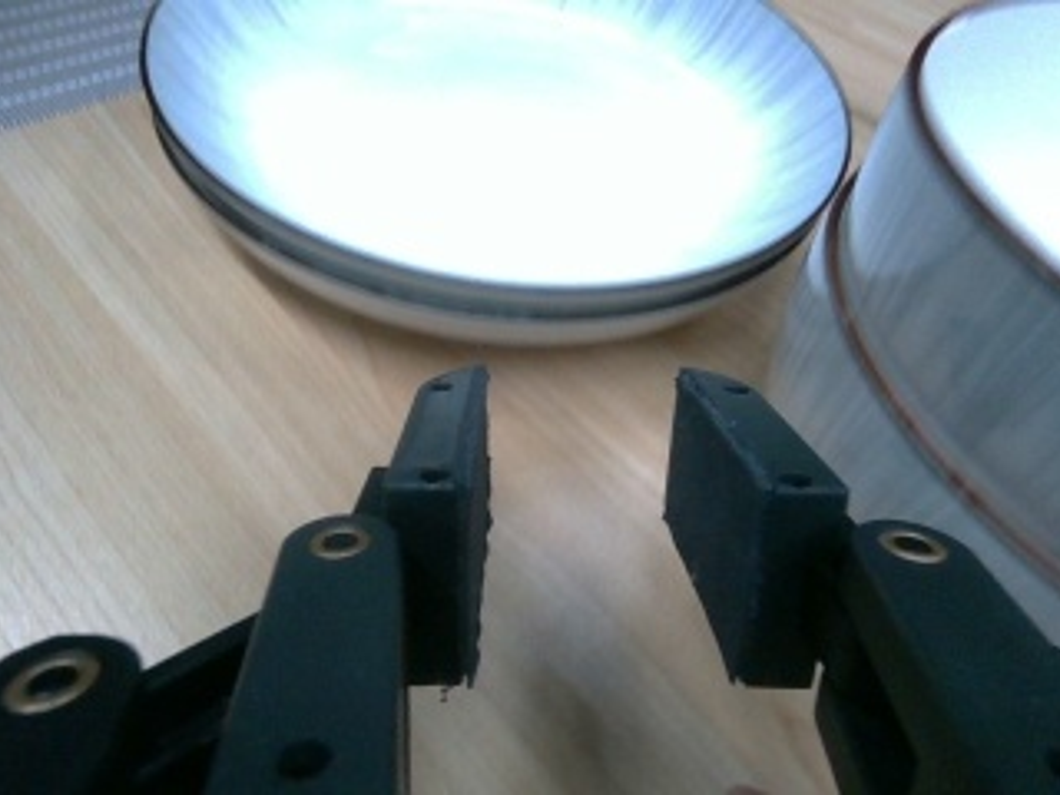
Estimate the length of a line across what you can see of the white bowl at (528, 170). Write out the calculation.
Physical size ~ 15.0 cm
Opposite edges: (180, 170), (839, 170)
Size in the image = 839 - 180 = 659 px
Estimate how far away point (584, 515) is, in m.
0.151
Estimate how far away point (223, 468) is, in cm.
14.8
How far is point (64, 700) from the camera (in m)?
0.053
